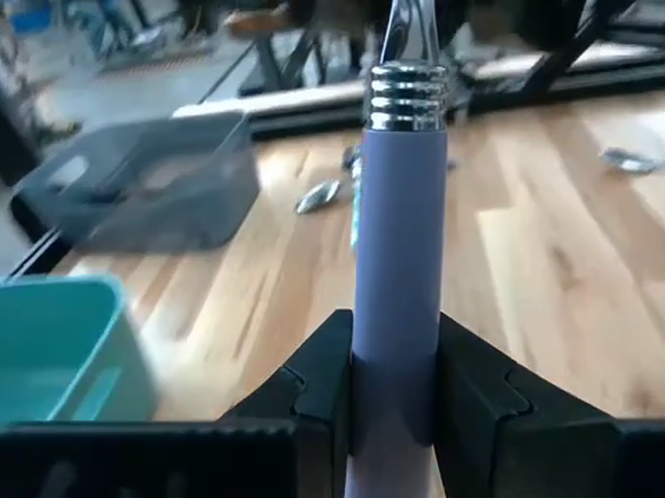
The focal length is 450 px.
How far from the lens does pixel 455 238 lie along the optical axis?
0.361m

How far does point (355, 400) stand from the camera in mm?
79

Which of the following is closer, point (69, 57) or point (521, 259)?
point (521, 259)

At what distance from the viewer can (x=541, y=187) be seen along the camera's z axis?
392mm

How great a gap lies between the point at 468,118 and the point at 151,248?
1.252ft

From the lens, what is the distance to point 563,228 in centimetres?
34.5

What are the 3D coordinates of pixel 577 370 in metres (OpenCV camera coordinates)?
(0.139, 0.069, 0.248)

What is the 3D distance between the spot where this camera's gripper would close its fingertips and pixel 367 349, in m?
0.032

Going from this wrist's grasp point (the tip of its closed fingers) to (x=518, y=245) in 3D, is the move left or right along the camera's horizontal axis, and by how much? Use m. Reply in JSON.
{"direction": "right", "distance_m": 0.129}

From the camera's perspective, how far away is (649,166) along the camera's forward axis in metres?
0.384

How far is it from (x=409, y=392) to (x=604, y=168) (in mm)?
409

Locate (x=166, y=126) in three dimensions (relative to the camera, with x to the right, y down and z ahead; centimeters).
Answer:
(-19.3, -14.3, 53.2)

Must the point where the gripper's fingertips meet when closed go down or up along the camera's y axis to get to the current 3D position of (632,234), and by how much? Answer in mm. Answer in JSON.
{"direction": "up", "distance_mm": 31}

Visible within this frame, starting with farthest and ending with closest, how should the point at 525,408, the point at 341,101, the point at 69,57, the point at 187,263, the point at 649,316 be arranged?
the point at 69,57
the point at 341,101
the point at 187,263
the point at 649,316
the point at 525,408

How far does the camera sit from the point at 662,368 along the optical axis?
23.8 cm

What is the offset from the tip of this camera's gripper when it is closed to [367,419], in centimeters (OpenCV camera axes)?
(-0.8, 1.0, -3.0)

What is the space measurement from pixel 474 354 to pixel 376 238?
0.088 feet

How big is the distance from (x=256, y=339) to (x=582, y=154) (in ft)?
1.140

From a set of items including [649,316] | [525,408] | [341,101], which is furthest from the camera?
[341,101]

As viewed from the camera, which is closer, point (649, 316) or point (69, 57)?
point (649, 316)

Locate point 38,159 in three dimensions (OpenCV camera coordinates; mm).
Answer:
(-1980, -601, 3072)

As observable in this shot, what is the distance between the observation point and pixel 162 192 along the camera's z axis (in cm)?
39.6

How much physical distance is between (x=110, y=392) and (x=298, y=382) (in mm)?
211

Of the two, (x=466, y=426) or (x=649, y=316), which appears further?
(x=649, y=316)

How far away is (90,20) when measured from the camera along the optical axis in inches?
187.86

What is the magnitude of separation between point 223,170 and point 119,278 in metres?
0.136

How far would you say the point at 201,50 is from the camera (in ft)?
14.851
